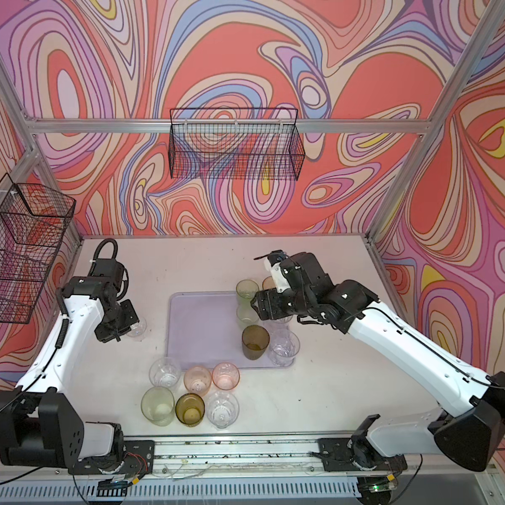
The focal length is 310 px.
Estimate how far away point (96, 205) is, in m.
1.152
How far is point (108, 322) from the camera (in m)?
0.677
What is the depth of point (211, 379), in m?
0.801
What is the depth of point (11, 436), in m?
0.410
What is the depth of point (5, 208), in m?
0.784
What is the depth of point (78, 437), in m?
0.457
